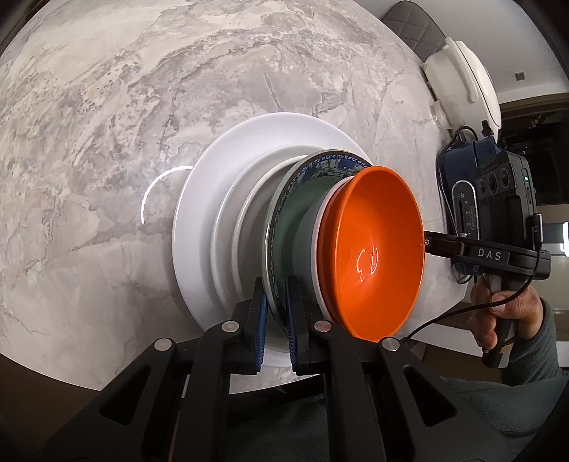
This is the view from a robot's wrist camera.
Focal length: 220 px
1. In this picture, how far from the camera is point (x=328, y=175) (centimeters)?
15.3 centimeters
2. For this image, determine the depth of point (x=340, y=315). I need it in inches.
3.7 inches
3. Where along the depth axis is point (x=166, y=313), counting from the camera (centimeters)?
14.3 centimeters
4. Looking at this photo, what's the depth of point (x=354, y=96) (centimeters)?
24.7 centimeters
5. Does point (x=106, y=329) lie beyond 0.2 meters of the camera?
no
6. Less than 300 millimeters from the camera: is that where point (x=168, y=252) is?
yes
